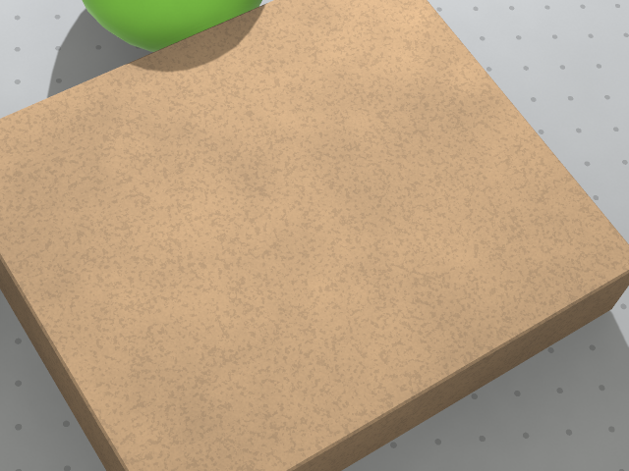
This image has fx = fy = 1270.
Operator: Checking: how far is the point at (198, 277) from the point at (113, 464), in m? Return JSON.
Robot: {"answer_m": 0.064}
Operator: Checking: how far is the point at (327, 175) from the point at (97, 154), in m? Return JSON.
Robot: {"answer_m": 0.077}
Operator: Checking: how far is the point at (111, 84) from the point at (139, 453), in m? Return JSON.
Robot: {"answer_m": 0.133}
Operator: How far away does the point at (198, 277) sit from the point where this was shot, in m? Return JSON.
Robot: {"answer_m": 0.403}
Operator: Could you estimate how far the point at (6, 132) is from the camera, in m? Return JSON.
Robot: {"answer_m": 0.421}
